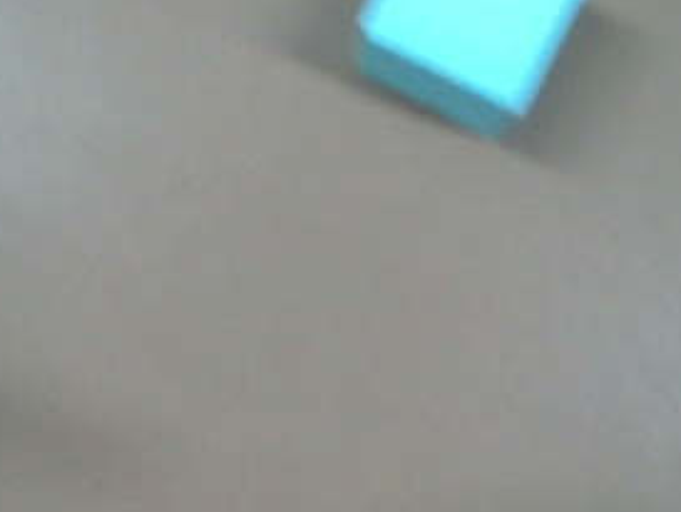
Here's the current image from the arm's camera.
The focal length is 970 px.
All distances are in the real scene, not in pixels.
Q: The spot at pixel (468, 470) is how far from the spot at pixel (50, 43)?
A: 23.7 cm
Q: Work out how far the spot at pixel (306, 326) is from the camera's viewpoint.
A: 38.2 cm
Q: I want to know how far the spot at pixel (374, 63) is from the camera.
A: 36.1 cm
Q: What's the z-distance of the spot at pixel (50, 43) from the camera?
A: 38.5 cm
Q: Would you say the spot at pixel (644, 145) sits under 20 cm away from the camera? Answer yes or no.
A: no
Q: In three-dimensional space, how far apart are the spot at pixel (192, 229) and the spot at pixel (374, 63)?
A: 9.4 cm
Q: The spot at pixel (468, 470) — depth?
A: 38.2 cm
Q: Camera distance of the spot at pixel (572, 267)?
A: 38.7 cm
